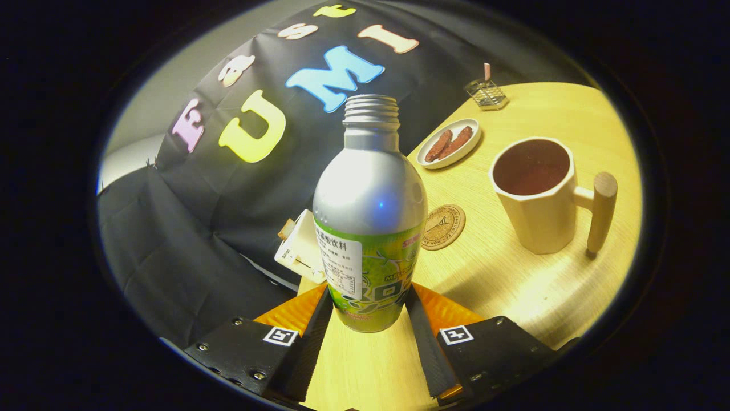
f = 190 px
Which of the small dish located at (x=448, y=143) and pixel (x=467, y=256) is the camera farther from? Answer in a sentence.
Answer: Depth comparison of the small dish located at (x=448, y=143) and pixel (x=467, y=256): the farther is the small dish located at (x=448, y=143).
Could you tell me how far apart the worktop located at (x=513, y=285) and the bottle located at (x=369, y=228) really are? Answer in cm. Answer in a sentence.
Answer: The direct distance between the worktop located at (x=513, y=285) and the bottle located at (x=369, y=228) works out to 19.3 centimetres.
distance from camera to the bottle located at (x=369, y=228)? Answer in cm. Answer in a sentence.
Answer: Seen from the camera, the bottle located at (x=369, y=228) lies at a depth of 7.8 centimetres.
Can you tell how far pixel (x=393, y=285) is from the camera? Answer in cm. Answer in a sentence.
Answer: From where the picture was taken, pixel (x=393, y=285) is about 10.2 centimetres away.
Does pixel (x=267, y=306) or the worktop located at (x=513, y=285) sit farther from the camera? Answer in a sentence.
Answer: In this photo, of pixel (x=267, y=306) and the worktop located at (x=513, y=285), the more distant one is pixel (x=267, y=306).
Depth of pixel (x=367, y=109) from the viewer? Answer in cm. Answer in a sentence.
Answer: The z-distance from the camera to pixel (x=367, y=109) is 7.4 centimetres.
